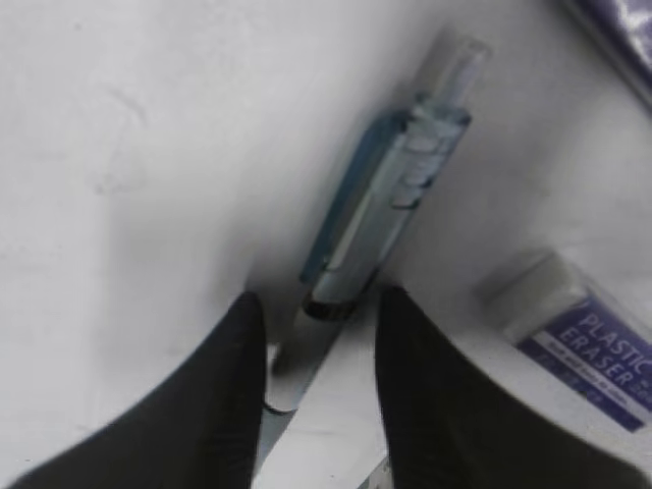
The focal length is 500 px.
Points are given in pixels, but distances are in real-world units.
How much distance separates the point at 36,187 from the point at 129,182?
2.0cm

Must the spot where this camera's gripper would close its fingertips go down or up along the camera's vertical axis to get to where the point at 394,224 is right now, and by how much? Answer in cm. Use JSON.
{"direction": "up", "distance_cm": 2.6}

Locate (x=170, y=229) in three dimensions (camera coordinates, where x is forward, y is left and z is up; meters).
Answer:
(0.109, 0.035, -0.001)

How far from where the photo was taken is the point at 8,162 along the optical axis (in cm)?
10.2

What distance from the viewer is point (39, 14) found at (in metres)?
0.087

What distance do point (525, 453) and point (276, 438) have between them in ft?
0.299

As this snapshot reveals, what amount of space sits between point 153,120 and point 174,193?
1.6 centimetres

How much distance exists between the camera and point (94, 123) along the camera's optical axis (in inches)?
3.81

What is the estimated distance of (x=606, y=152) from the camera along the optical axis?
3.77 inches

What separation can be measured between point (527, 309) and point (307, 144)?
60 mm

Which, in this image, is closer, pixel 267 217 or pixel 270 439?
pixel 267 217

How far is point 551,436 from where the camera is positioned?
0.216ft

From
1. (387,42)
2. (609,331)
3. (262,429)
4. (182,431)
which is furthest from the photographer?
(262,429)

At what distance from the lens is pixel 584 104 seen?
3.59 inches

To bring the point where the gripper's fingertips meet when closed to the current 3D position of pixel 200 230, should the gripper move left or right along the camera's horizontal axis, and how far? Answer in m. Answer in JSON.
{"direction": "left", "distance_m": 0.027}

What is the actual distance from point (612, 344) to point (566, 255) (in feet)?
0.070

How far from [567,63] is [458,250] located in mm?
42

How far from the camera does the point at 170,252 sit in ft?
0.369

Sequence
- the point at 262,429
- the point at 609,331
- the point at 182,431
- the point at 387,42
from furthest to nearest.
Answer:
the point at 262,429 > the point at 609,331 > the point at 387,42 > the point at 182,431

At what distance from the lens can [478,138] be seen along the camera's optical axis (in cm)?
9.5

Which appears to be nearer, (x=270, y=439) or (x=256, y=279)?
(x=256, y=279)

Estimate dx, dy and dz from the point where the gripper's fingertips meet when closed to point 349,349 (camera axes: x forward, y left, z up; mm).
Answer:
(5, -6, -6)

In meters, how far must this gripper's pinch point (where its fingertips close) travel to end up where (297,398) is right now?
0.019

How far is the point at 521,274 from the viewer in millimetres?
112

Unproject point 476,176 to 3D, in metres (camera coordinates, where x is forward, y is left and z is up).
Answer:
(0.100, -0.029, 0.010)

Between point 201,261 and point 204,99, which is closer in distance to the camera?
point 204,99

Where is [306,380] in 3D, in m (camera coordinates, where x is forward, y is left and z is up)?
(0.120, 0.006, -0.037)
